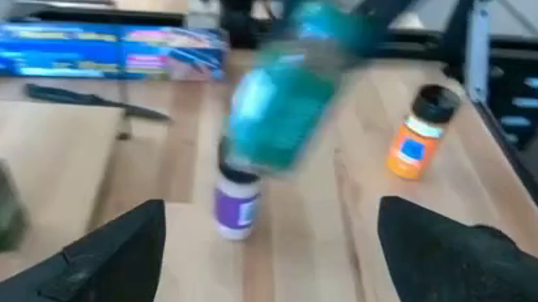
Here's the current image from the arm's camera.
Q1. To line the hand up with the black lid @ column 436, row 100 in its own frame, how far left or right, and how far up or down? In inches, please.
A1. 8.3 to the right / 2.2 down

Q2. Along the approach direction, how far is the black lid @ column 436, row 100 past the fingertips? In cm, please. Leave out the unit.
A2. 35.0

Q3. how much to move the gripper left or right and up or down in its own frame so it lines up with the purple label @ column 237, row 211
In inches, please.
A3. 0.3 to the left / 5.6 down

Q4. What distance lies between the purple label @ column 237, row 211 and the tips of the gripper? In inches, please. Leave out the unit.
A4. 11.9

